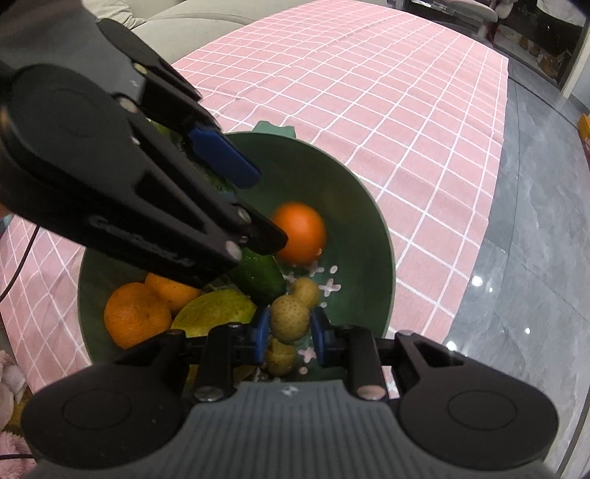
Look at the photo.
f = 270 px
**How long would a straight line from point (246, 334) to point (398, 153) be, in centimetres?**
23.7

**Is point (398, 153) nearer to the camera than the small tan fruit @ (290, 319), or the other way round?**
small tan fruit @ (290, 319)

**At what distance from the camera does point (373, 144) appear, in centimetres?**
26.0

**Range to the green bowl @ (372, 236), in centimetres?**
13.8

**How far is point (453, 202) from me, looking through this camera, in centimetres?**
22.6

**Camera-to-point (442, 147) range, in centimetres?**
25.8

